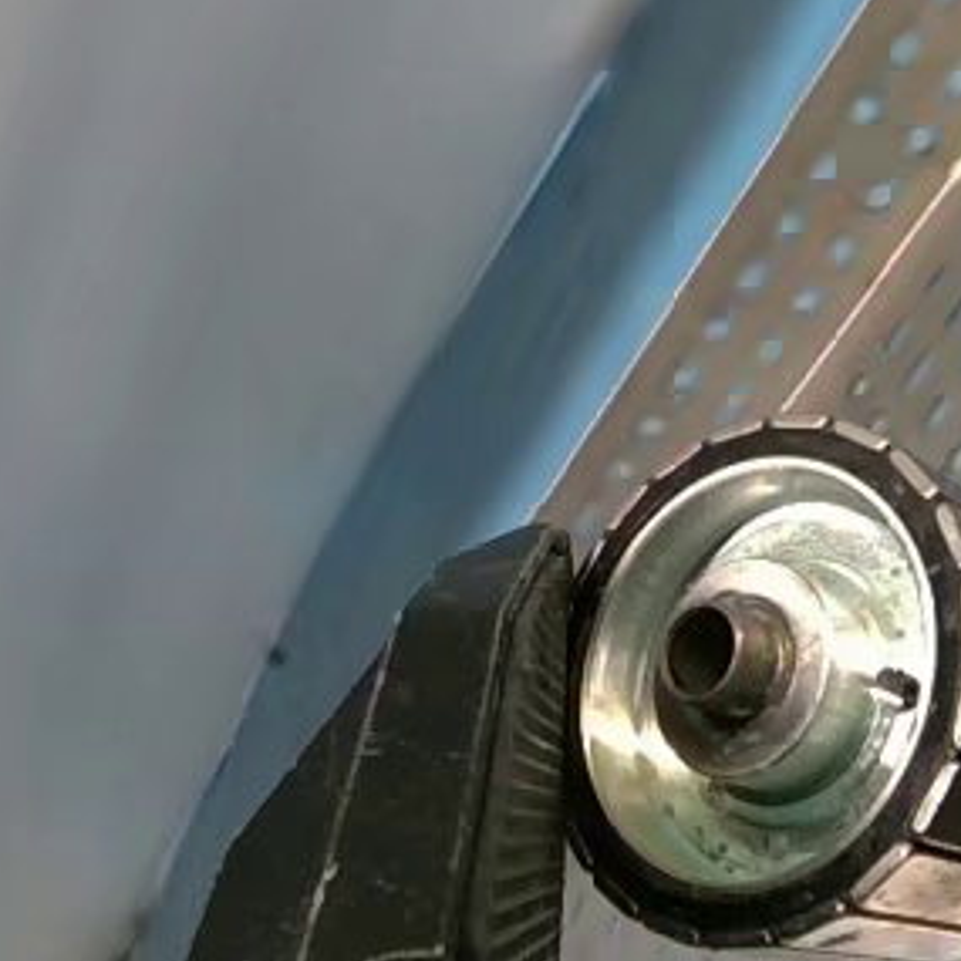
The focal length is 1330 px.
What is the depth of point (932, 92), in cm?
27.6
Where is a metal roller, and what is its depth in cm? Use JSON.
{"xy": [834, 692], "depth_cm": 8.8}
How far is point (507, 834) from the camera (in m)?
0.071
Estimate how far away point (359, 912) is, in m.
0.063
